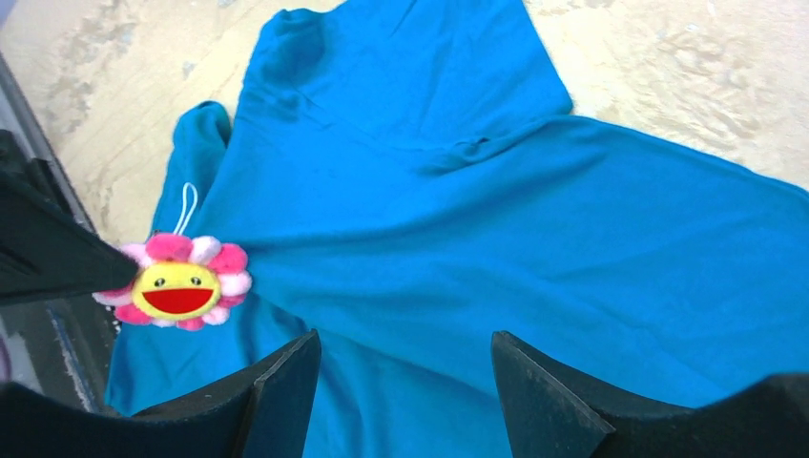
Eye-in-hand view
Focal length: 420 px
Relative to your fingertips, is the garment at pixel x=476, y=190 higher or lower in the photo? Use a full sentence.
The garment at pixel x=476, y=190 is higher in the photo.
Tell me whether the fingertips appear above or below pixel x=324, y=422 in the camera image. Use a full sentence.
In the camera image, the fingertips are above pixel x=324, y=422.
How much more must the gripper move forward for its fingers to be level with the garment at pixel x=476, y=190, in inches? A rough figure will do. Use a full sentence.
Looking down the gripper's axis, the fingertips are behind the garment at pixel x=476, y=190 by 5in.
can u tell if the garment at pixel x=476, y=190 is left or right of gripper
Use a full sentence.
To center on the garment at pixel x=476, y=190, the arm must translate right.
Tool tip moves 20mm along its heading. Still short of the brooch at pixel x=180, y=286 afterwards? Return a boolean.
true
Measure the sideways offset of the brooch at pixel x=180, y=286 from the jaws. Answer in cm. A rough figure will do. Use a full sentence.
Taken left-right from the claw, the brooch at pixel x=180, y=286 is located 11cm left.
